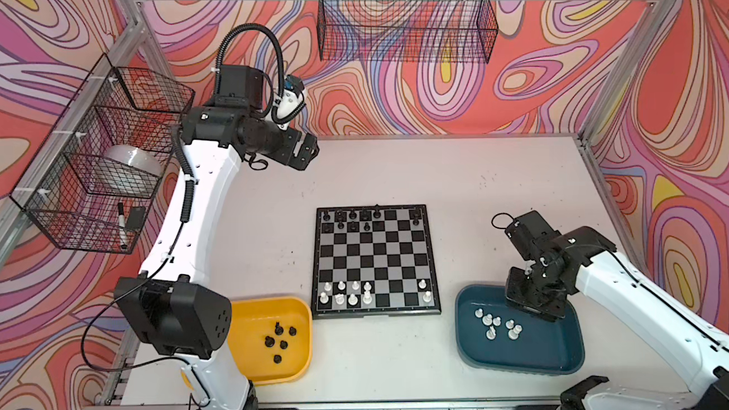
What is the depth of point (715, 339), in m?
0.44
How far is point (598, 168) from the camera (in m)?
1.23
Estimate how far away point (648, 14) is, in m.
0.97
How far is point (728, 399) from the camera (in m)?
0.39
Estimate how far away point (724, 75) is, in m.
0.79
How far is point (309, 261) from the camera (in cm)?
96.7
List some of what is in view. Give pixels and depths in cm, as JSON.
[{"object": "yellow plastic tray", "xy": [270, 342], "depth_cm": 84.2}, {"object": "black white chess board", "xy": [369, 261], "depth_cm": 95.6}]
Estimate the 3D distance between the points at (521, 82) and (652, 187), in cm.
42.1
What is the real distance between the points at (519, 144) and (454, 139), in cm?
20.9
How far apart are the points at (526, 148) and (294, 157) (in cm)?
83.3
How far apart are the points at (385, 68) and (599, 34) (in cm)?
54.7
